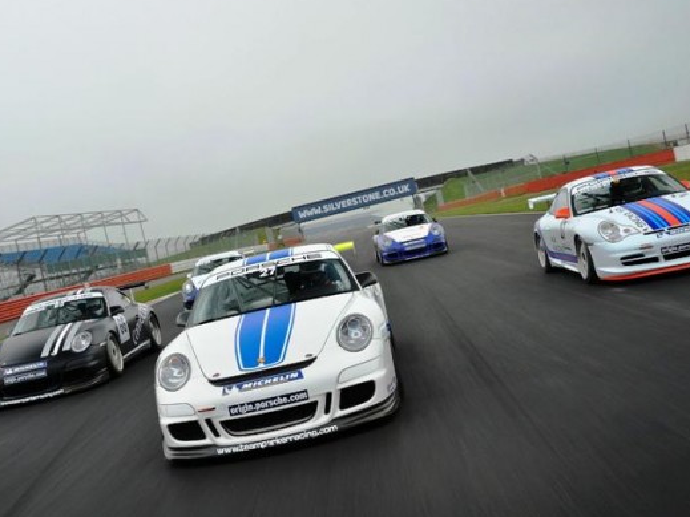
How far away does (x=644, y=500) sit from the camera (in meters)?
2.94

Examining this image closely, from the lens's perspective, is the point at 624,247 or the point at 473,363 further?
the point at 624,247

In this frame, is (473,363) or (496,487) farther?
(473,363)

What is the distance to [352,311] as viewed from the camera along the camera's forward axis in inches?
192

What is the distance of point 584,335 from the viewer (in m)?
6.18

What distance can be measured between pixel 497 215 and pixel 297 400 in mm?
26258

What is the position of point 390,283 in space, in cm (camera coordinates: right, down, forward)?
(85, 48, 1314)

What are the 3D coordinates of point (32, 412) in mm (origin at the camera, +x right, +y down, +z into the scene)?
(-3347, 1653, 7441)

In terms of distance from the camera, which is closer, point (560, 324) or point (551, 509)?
point (551, 509)

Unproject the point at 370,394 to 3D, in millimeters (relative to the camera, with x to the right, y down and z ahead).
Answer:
(159, 853, 4403)

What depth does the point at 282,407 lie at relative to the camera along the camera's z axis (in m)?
4.22

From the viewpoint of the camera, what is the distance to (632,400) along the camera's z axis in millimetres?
4256

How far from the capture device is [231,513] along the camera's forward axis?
3.56 m

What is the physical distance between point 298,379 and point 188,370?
824 millimetres

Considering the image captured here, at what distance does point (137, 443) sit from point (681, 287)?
222 inches

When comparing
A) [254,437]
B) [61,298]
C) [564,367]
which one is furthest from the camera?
[61,298]

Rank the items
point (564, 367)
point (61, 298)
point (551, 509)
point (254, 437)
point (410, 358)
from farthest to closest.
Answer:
point (61, 298) → point (410, 358) → point (564, 367) → point (254, 437) → point (551, 509)

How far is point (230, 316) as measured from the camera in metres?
5.39

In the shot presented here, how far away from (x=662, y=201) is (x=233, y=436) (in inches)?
239

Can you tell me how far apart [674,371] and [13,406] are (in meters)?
6.78

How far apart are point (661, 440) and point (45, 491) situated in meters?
3.71

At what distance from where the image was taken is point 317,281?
19.1ft

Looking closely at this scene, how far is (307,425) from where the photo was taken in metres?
4.25
